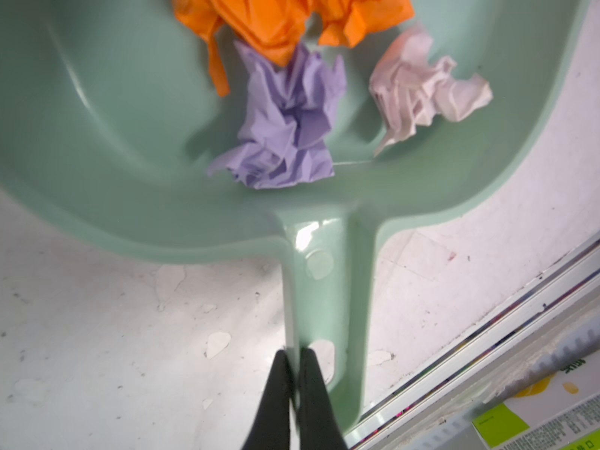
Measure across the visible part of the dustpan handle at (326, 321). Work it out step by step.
Physical span: about 2.8 cm
Opposite edges: (285, 318), (368, 325)
Span in the image = sqrt((368 - 285)^2 + (325 - 318)^2) = 83 px
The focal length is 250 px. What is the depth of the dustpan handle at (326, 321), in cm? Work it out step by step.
Depth = focal length * physical span / span in the image = 250 * 2.8 / 83 = 8.4 cm
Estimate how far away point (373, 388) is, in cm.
17.4
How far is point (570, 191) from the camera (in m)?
0.13
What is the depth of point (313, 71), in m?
0.07
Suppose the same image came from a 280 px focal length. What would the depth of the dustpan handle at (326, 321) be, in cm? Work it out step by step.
Depth = focal length * physical span / span in the image = 280 * 2.8 / 83 = 9.4 cm
